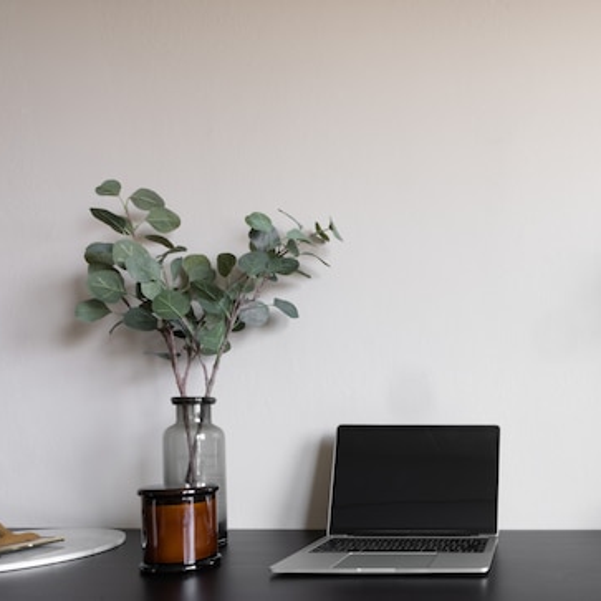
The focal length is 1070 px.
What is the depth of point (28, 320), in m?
1.810
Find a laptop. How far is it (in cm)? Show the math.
Pixel: (408, 504)
Endpoints: (270, 567), (499, 464)
Size in the image = sqrt((499 - 270)^2 + (567 - 464)^2) = 251 px
True size ≈ 40.5 cm
Distance from the camera = focal length * true size / size in the image = 1070 * 40.5 / 251 = 172.6 cm
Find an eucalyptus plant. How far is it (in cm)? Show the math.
Pixel: (187, 278)
Endpoints: (88, 272), (323, 262)
Size in the image = sqrt((323 - 88)^2 + (272 - 262)^2) = 235 px
True size ≈ 38.2 cm
Distance from the camera = focal length * true size / size in the image = 1070 * 38.2 / 235 = 173.9 cm
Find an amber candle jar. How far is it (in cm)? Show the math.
Pixel: (179, 528)
Endpoints: (177, 570), (181, 487)
Size in the image = sqrt((181 - 177)^2 + (570 - 487)^2) = 83 px
True size ≈ 11.6 cm
Distance from the camera = focal length * true size / size in the image = 1070 * 11.6 / 83 = 149.5 cm
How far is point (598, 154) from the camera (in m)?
1.835
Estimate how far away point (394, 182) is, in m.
1.829
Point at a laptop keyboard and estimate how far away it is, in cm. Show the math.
Pixel: (403, 545)
Endpoints: (313, 550), (485, 543)
Size in the image = sqrt((485 - 313)^2 + (550 - 543)^2) = 172 px
True size ≈ 26.4 cm
Distance from the camera = focal length * true size / size in the image = 1070 * 26.4 / 172 = 164.2 cm
